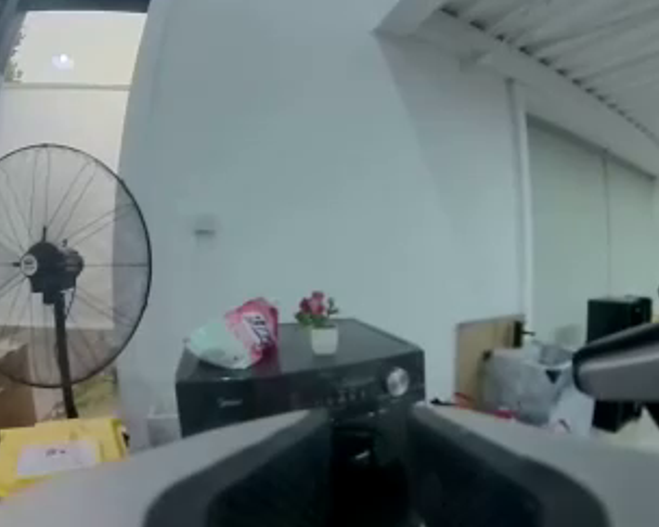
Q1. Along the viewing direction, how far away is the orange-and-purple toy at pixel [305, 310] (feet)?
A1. I can't answer that: there isn't an orange-and-purple toy in the photo.

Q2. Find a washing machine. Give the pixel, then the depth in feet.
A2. [304, 365], 2.4 ft

